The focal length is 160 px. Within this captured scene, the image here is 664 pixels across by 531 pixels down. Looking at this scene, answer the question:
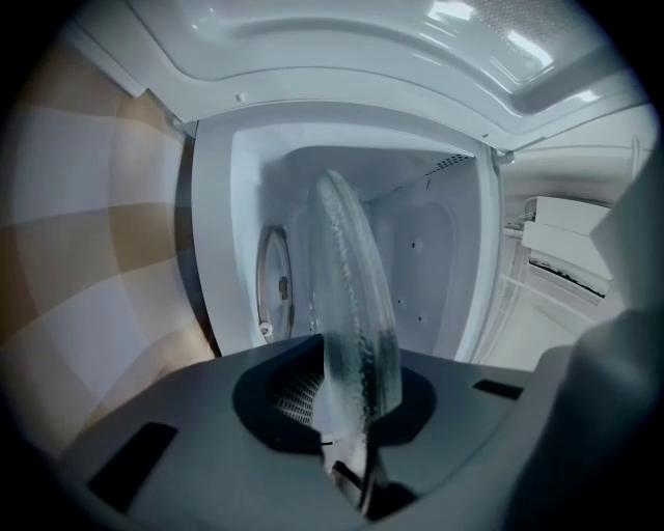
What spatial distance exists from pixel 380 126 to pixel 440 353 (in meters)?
0.215

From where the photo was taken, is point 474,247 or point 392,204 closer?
point 474,247

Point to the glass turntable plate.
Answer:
(353, 281)

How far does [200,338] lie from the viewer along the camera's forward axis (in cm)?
8.5

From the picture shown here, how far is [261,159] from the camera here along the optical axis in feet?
0.340

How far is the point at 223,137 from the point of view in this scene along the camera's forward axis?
66mm

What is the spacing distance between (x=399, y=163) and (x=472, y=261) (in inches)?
4.29

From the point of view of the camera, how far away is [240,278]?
87mm

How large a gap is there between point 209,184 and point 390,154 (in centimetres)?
13.1

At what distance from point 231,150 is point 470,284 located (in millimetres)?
197

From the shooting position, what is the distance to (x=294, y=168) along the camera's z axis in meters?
0.140

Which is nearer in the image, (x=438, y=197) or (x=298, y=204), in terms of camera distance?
(x=438, y=197)

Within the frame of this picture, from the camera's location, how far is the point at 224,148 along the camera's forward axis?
0.068m

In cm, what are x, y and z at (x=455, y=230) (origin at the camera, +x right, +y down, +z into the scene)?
(11.3, -3.0, 12.1)

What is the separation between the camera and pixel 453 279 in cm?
12.8

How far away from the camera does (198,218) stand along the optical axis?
2.89 inches

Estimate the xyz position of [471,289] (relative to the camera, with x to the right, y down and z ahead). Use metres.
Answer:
(0.117, 0.023, 0.106)

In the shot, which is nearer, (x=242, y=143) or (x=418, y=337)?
(x=242, y=143)
